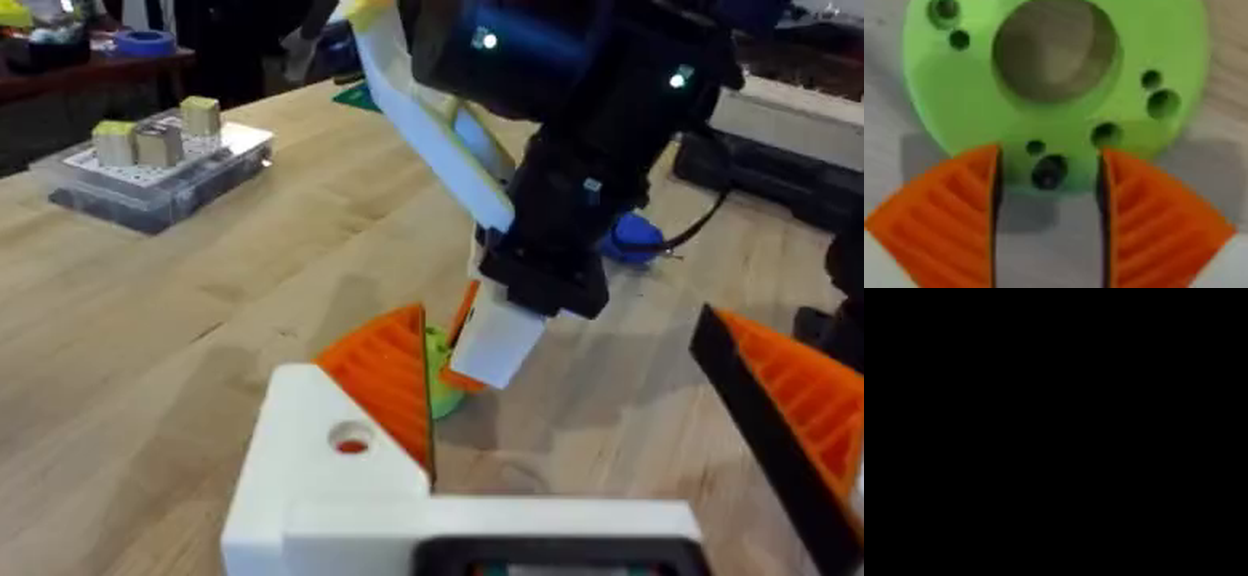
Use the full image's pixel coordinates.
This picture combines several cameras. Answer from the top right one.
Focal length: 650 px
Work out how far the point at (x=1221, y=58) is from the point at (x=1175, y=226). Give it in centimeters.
8.7
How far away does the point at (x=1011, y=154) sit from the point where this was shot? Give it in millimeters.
209
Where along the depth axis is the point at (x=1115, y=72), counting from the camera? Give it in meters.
0.212
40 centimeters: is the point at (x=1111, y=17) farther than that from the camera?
No
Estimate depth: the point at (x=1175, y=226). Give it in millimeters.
144
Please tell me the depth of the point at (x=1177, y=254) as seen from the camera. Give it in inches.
5.3
